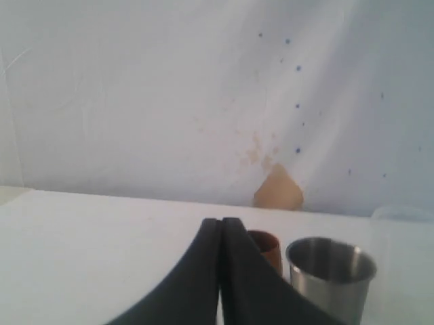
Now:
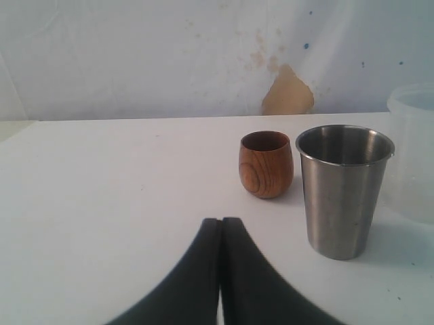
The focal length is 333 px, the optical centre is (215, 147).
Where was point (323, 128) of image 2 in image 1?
[311, 240]
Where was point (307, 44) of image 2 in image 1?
[299, 149]
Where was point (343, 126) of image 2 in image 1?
[330, 240]
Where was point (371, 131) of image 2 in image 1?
[355, 249]
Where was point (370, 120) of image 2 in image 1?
[355, 226]
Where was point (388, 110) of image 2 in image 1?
[372, 217]
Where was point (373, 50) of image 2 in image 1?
[359, 161]
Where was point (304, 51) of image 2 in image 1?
[296, 154]
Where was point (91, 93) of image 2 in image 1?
[92, 168]
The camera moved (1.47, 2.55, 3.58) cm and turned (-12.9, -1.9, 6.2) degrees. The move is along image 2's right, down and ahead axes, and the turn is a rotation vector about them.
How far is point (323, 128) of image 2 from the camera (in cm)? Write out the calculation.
Same point in image 1: (311, 240)
Lens distortion: small
Without the rotation = (311, 240) rotated by (12.9, 1.9, -6.2) degrees = (325, 152)
Parallax in y = 152 - 128 = 24 px
Pixels from centre = 152 - 147 = 5 px
Depth = (focal length * move down - pixels from centre * move ahead) / parallax = (333 * 2.55 - 5 * 3.58) / 24 = (849.15 - 17.9) / 24 = 831.25 / 24 = 34.6 cm
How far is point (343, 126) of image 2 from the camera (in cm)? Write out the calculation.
Same point in image 1: (330, 240)
Lens distortion: small
Without the rotation = (330, 240) rotated by (12.9, 1.9, -6.2) degrees = (344, 150)
Parallax in y = 150 - 126 = 24 px
Pixels from centre = 150 - 147 = 3 px
Depth = (focal length * move down - pixels from centre * move ahead) / parallax = (333 * 2.55 - 3 * 3.58) / 24 = (849.15 - 10.74) / 24 = 838.41 / 24 = 34.9 cm
